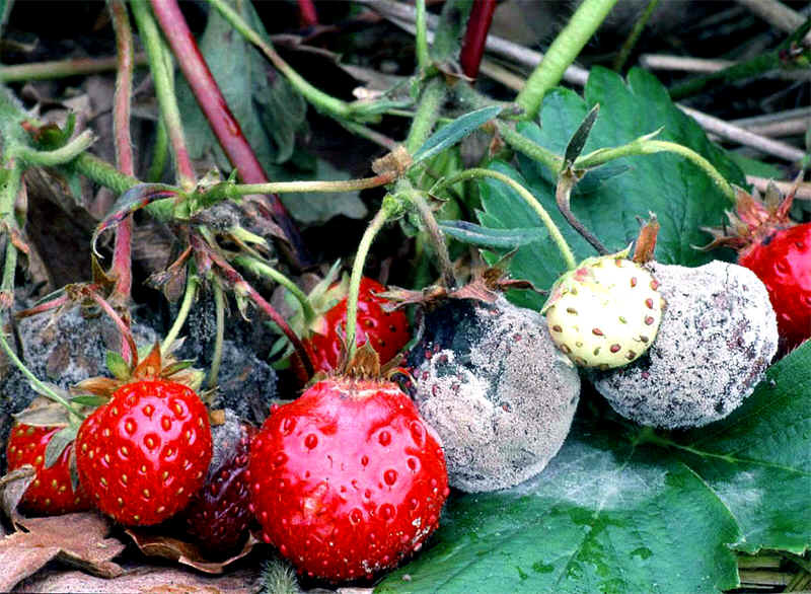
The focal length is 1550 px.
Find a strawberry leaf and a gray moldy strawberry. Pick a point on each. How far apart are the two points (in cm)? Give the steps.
Strawberry leaf: pixel (614, 179), depth ≈ 29.2 cm
Gray moldy strawberry: pixel (493, 392), depth ≈ 24.9 cm
Gap across the image ≈ 4.5 cm
Depth gap = 29.2 - 24.9 = 4.3 cm
Straight-line distance = √(gap across the image² + depth gap²) = √(4.5² + 4.3²) = 6.2 cm
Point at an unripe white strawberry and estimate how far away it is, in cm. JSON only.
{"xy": [604, 311], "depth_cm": 23.9}
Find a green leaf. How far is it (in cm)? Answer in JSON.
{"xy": [583, 529], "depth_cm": 25.6}
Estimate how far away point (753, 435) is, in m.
0.269
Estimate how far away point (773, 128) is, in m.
0.348
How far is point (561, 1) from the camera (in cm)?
35.6
